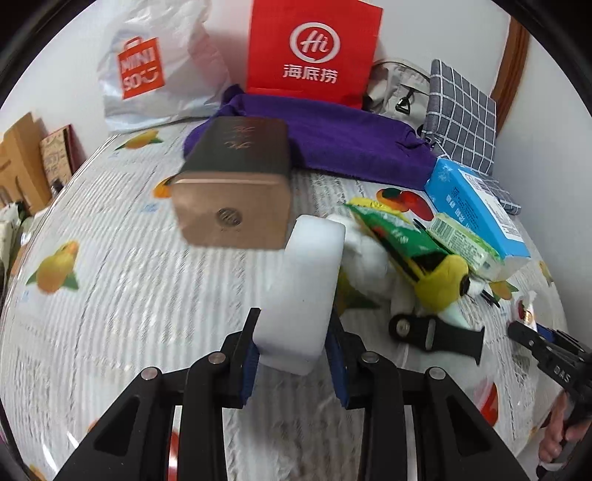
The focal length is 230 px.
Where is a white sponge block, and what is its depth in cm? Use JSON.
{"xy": [291, 328], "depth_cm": 8.6}
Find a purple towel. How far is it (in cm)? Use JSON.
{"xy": [332, 137], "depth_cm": 31.5}
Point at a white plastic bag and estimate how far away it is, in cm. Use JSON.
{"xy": [155, 91], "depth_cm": 23.0}
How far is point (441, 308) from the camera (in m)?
0.13
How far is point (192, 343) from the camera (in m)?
0.12
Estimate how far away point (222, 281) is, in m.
0.15
